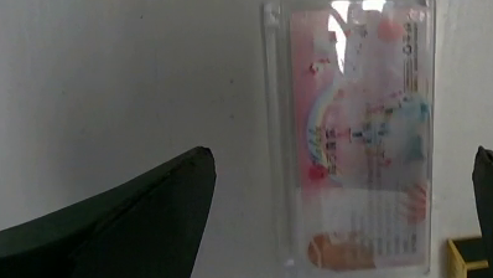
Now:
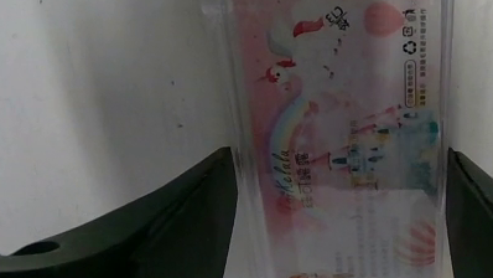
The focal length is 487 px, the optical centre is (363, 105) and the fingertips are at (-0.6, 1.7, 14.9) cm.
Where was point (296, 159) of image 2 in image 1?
[326, 134]
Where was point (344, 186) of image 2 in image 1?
[360, 155]
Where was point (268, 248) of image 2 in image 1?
[298, 212]
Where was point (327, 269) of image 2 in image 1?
[344, 228]
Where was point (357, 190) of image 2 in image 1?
[369, 158]
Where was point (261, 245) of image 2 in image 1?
[292, 209]
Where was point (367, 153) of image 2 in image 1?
[377, 128]
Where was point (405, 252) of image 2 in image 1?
[403, 211]
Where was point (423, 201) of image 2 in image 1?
[416, 167]
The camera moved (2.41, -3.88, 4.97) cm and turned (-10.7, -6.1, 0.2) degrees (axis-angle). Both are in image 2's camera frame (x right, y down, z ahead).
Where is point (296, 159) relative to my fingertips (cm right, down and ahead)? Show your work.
Match in image 1: (326, 134)
Lens distortion: small
Without the rotation = (326, 134) rotated by (10.7, 6.1, -0.2) degrees = (378, 43)
Shift in y = 43 - 159 = -116 px
Pixels from centre = 43 - 105 = -62 px
Depth = (focal length * move down - pixels from centre * move ahead) / shift = (487 * (-3.88) - (-62) * 4.97) / (-116) = (-1889.56 - (-308.14)) / (-116) = -1581.42 / (-116) = 13.6 cm
Right of the camera = (x - centre x) * depth / focal length = (296 - 363) * 13.6 / 487 = -1.9 cm
Down from the camera = (y - centre y) * depth / focal length = (159 - 105) * 13.6 / 487 = 1.5 cm
From the fingertips = (right, down, depth) - fingertips = (-1.9, 1.5, 13.6) - (-0.6, 1.7, 14.9) = (-1.3, -0.2, -1.3) cm
Is that point where the fingertips would close? maybe
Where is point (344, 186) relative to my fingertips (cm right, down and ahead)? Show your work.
Match in image 1: (360, 155)
Lens distortion: small
Without the rotation = (360, 155) rotated by (10.7, 6.1, -0.2) degrees = (412, 64)
Shift in y = 64 - 186 = -122 px
Pixels from centre = 64 - 105 = -41 px
Depth = (focal length * move down - pixels from centre * move ahead) / shift = (487 * (-3.88) - (-41) * 4.97) / (-122) = (-1889.56 - (-203.77)) / (-122) = -1685.79 / (-122) = 13.8 cm
Right of the camera = (x - centre x) * depth / focal length = (344 - 363) * 13.8 / 487 = -0.5 cm
Down from the camera = (y - centre y) * depth / focal length = (186 - 105) * 13.8 / 487 = 2.3 cm
From the fingertips = (right, down, depth) - fingertips = (-0.5, 2.3, 13.8) - (-0.6, 1.7, 14.9) = (0.1, 0.6, -1.1) cm
Is that point where the fingertips would close? yes
